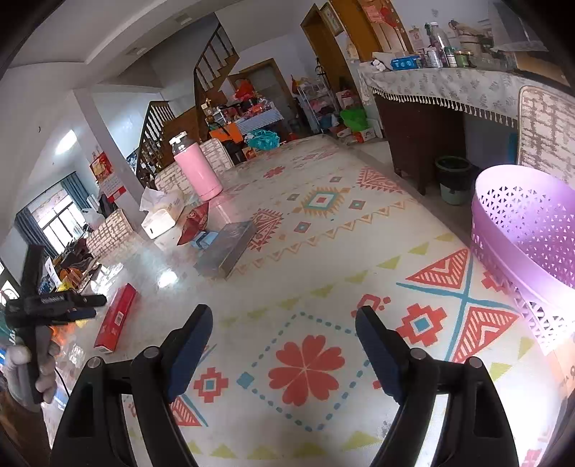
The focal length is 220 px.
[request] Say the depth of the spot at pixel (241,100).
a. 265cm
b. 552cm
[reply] a
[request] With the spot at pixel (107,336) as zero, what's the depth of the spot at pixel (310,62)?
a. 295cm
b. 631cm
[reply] a
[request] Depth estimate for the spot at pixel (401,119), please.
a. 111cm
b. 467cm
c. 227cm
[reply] a
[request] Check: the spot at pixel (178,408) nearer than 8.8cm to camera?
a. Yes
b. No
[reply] b
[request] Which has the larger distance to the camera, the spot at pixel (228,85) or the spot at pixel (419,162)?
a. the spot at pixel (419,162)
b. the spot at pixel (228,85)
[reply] b
